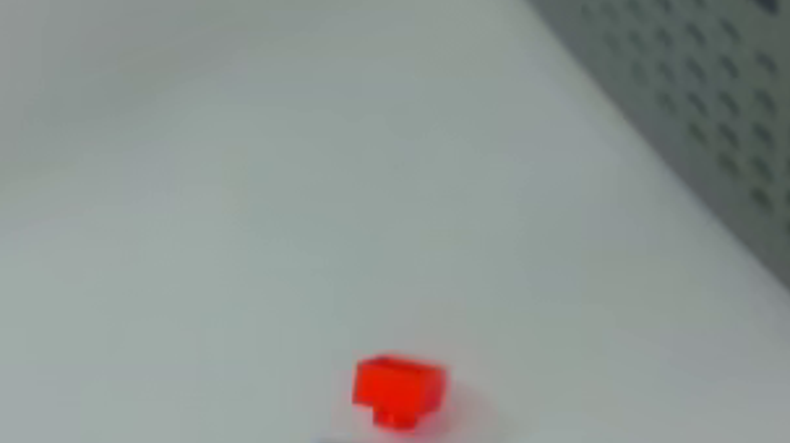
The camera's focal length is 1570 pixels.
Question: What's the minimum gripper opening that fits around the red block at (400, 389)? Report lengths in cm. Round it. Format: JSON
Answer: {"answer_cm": 2}

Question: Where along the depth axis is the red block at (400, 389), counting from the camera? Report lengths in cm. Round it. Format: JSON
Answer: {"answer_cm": 34}

